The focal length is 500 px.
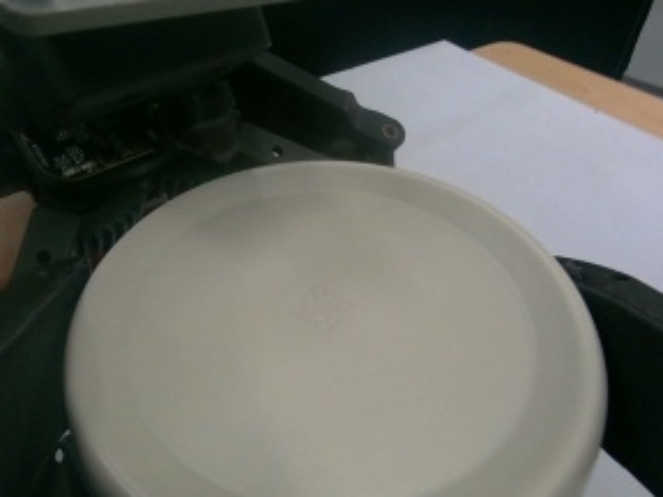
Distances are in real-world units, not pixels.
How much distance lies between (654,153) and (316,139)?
392mm

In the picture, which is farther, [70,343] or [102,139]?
[102,139]

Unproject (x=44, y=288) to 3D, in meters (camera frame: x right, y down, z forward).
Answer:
(-0.044, 0.006, 0.072)

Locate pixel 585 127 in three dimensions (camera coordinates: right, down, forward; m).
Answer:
(0.215, -0.103, 0.455)

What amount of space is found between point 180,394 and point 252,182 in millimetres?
43

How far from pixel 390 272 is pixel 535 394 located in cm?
2.7

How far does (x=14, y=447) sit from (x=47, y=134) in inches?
2.47

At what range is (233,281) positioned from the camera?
80mm

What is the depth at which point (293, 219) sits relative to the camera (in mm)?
90

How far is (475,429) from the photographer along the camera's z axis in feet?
0.220

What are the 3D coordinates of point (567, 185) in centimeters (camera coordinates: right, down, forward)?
(17.3, -4.7, 39.4)

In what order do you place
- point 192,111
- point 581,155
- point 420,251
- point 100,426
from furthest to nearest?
1. point 581,155
2. point 192,111
3. point 420,251
4. point 100,426

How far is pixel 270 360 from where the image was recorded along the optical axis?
71 mm

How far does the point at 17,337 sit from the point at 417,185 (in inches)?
2.81

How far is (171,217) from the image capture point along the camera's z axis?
3.42 inches

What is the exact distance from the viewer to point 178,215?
8.8 cm

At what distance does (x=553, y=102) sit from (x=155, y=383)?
1.654 feet

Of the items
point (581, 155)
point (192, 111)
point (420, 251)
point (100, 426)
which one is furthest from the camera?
point (581, 155)

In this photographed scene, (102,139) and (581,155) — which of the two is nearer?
(102,139)

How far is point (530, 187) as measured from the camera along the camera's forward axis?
391mm

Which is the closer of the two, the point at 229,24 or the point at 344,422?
the point at 344,422

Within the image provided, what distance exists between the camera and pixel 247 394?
2.64 inches

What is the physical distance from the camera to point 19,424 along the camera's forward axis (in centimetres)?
6.2
